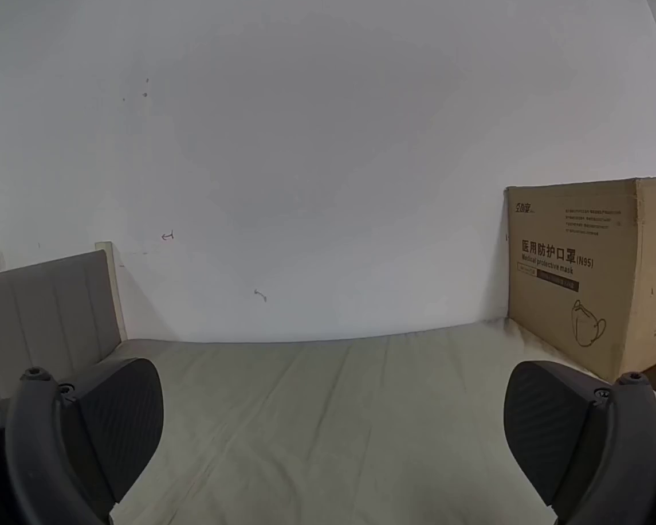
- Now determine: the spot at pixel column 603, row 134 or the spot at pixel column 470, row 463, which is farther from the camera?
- the spot at pixel column 603, row 134
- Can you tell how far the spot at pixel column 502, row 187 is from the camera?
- 108.1 centimeters
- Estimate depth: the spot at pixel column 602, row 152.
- 104.4 centimeters
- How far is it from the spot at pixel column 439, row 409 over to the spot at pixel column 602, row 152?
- 129.9 centimeters
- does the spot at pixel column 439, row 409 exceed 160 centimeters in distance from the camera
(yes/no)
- no
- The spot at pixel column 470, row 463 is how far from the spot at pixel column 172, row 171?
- 120.4 centimeters
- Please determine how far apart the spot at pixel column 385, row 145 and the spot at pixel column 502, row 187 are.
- 47.6 centimeters
